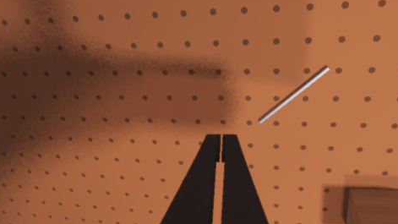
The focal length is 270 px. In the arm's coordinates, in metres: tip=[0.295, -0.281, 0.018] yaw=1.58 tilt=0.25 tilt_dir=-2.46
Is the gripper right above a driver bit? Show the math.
Driver bit: pixel (295, 94)
Where the gripper would land: (237, 97)
Gap right in the picture ~ 0.046 m
Gap up in the picture ~ 0.008 m
Picture right, in the arm's axes = (cos(yaw), sin(yaw)) = (cos(1.58), sin(1.58)) = (-0.009, 1.000)
Picture up, in the arm's axes = (-sin(yaw), cos(yaw)) = (-1.000, -0.009)
Move = gap right * picture right + gap up * picture up = 0.046 * (-0.009, 1.000) + 0.008 * (-1.000, -0.009) = (-0.008, 0.046) m
Goal = tip + move = (0.295, -0.281) + (-0.008, 0.046) = (0.287, -0.235) m
Distance to move = sqrt((-0.008)**2 + 0.046**2) = 0.047 m
Lined up (within 0.02 m)? 0.047 >= 0.02, so no
